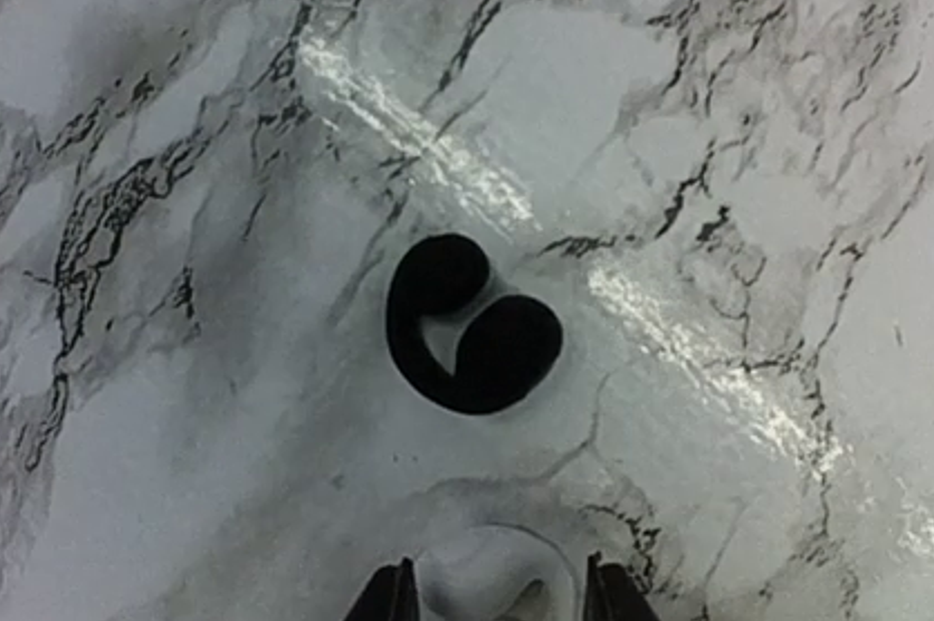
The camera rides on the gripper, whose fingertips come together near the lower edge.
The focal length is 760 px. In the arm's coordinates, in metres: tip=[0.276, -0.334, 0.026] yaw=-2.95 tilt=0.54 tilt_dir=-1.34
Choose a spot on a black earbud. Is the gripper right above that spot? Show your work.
Black earbud: at (508, 349)
Where the gripper would land: (504, 559)
Error right in the picture ≈ 0.002 m
Error up in the picture ≈ 0.034 m
Picture right, in the arm's axes = (cos(yaw), sin(yaw)) = (cos(-2.95), sin(-2.95)) = (-0.982, -0.190)
Picture up, in the arm's axes = (-sin(yaw), cos(yaw)) = (0.190, -0.982)
Move = error right * picture right + error up * picture up = 0.002 * (-0.982, -0.190) + 0.034 * (0.190, -0.982) = (0.004, -0.034) m
New position = tip + move = (0.276, -0.334) + (0.004, -0.034) = (0.280, -0.368) m
Length of the move = sqrt(0.004^2 + (-0.034)^2) = 0.034 m
Lined up (within 0.02 m)? 0.034 >= 0.02, so no
